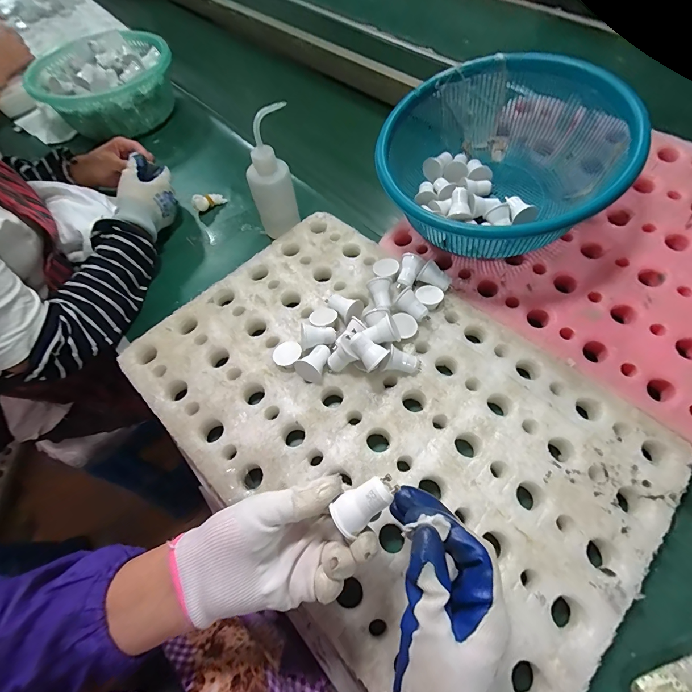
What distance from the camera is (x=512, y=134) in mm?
523

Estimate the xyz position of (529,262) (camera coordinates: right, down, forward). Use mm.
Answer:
(242, -111, 458)

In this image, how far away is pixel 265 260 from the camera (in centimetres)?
50.7

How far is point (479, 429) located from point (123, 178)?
23.78 inches

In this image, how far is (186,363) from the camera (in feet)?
1.403

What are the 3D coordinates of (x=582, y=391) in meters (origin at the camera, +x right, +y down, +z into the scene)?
(0.262, 0.051, 0.385)

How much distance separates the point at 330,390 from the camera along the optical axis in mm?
407

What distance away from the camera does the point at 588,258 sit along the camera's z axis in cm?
44.5

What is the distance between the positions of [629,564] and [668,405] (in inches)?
6.66

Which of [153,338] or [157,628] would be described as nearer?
[157,628]

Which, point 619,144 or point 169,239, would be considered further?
point 169,239

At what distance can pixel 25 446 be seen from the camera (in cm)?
111.9

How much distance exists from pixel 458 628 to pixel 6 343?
493 millimetres

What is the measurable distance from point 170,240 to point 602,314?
2.117 ft

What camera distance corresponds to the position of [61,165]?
1.919 ft

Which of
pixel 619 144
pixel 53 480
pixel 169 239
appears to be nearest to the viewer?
pixel 619 144

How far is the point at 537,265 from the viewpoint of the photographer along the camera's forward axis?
17.84 inches

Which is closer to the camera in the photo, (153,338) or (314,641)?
(314,641)

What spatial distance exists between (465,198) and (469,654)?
1.548 feet

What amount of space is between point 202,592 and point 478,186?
1.786 ft

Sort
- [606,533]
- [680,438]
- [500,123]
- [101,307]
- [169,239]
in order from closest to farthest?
1. [606,533]
2. [680,438]
3. [101,307]
4. [500,123]
5. [169,239]

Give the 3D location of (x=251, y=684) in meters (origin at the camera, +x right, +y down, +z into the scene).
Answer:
(-0.074, 0.265, 0.272)

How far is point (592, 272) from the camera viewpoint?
43.6 cm
